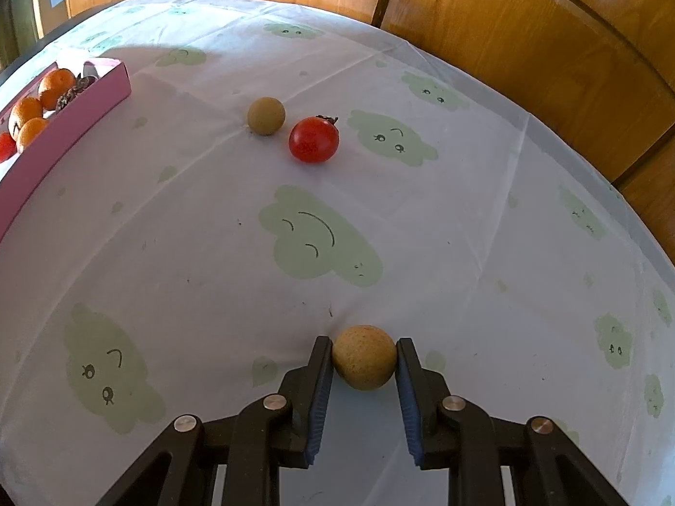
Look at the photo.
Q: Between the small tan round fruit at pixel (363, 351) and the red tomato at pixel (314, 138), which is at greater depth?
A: Of the small tan round fruit at pixel (363, 351) and the red tomato at pixel (314, 138), the one sitting further away is the red tomato.
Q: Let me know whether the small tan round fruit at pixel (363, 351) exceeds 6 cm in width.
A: No
